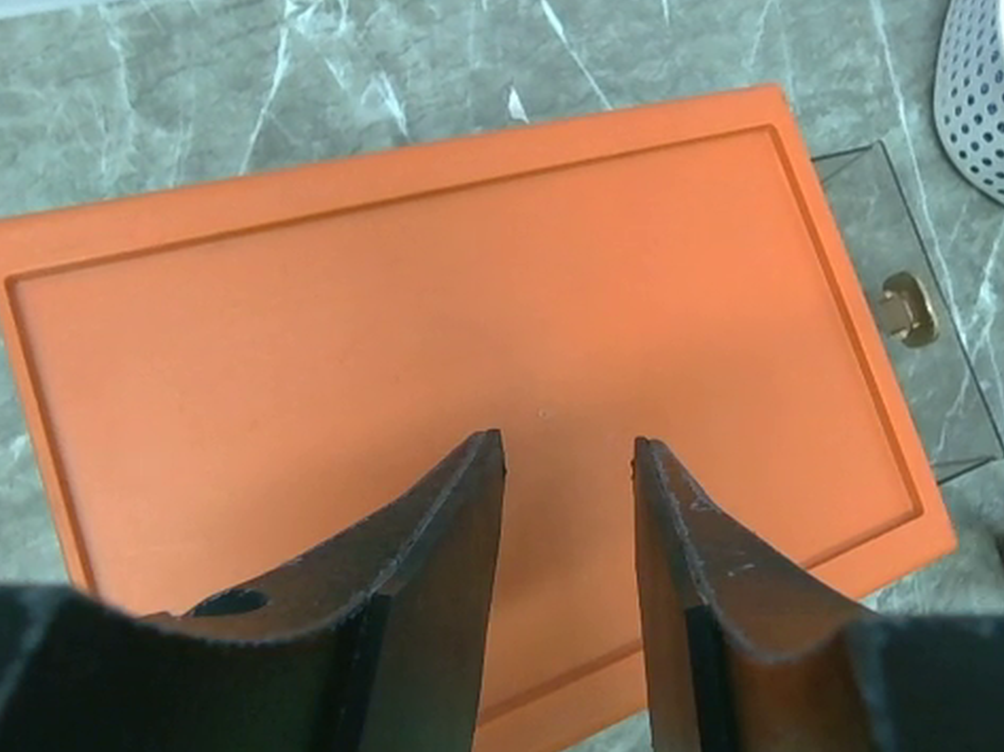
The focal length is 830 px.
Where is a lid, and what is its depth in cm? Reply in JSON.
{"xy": [247, 355], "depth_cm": 20.2}
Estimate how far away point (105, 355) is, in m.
0.19
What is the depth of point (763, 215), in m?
0.27
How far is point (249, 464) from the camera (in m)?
0.20
